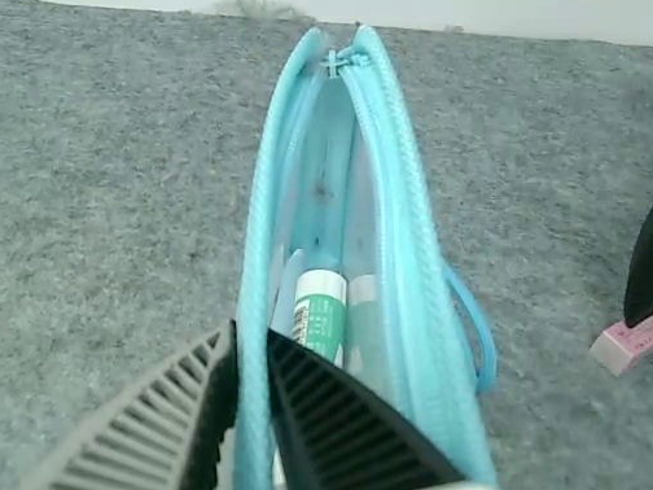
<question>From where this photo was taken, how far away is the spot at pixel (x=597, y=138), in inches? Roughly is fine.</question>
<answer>19 in</answer>
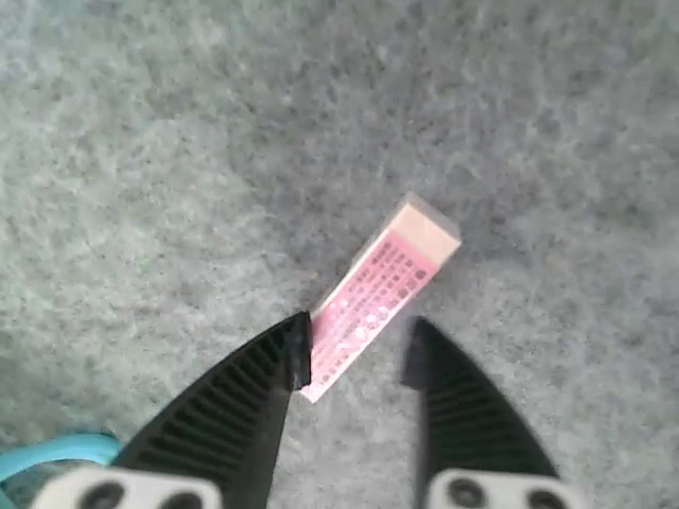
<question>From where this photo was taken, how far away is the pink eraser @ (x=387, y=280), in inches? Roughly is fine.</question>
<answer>5 in</answer>
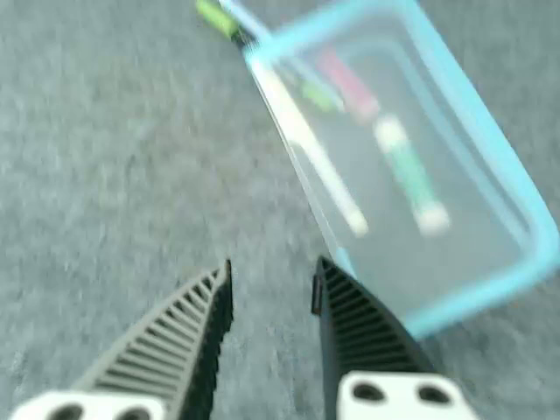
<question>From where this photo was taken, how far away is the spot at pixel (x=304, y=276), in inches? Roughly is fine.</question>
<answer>9 in</answer>
